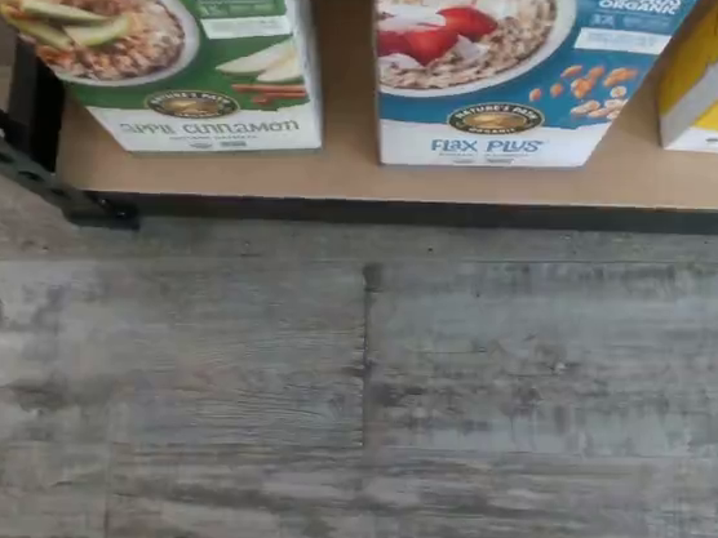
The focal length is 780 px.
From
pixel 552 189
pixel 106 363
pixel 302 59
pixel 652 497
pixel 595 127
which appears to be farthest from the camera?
pixel 106 363

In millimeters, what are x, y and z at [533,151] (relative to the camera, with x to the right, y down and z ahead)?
(101, -68, 452)

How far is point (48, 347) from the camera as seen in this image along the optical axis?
1.856 ft

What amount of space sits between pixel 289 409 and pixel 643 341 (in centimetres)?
25.1

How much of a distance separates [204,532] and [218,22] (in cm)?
35.6

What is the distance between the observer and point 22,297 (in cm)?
57.2

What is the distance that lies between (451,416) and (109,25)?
1.107 ft

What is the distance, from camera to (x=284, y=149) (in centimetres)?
48.8

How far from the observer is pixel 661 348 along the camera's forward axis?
540mm

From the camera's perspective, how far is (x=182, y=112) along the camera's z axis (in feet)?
1.397

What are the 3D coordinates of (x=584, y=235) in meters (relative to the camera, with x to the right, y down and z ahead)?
(0.160, -0.024, 0.555)

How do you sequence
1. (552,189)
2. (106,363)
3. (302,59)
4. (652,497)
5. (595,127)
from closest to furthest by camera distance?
1. (302,59)
2. (595,127)
3. (552,189)
4. (652,497)
5. (106,363)

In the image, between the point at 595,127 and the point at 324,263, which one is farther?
the point at 324,263

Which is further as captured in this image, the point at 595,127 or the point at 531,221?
the point at 531,221

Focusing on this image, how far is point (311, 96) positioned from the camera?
42.1 cm

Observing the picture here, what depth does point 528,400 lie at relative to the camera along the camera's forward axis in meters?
0.540

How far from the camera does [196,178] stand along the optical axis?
19.61 inches

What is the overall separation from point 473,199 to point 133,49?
228mm

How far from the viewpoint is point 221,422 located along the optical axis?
0.550 meters

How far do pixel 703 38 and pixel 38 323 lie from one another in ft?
1.555

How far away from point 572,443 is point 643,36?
0.300 meters

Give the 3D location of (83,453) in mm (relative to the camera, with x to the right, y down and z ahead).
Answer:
(-195, 130, 553)

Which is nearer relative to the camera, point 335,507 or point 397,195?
point 397,195
